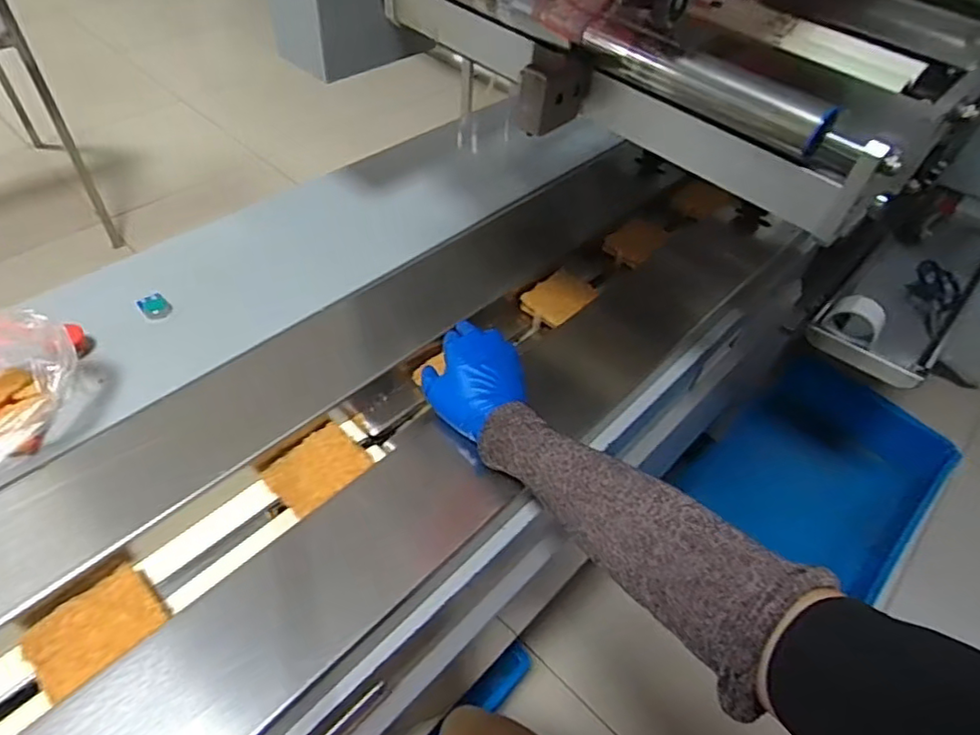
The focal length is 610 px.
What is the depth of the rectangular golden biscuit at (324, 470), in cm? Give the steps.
Endpoints: (279, 499), (356, 442)
Physical size: about 9.5 cm
Size in the image = sqrt((356 - 279)^2 + (499 - 442)^2) = 96 px
Depth = focal length * physical size / size in the image = 610 * 9.5 / 96 = 60.4 cm
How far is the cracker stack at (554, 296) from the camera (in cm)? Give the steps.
Endpoints: (530, 316), (584, 280)
Physical size: about 8.5 cm
Size in the image = sqrt((584 - 530)^2 + (316 - 280)^2) = 65 px
Depth = focal length * physical size / size in the image = 610 * 8.5 / 65 = 79.8 cm
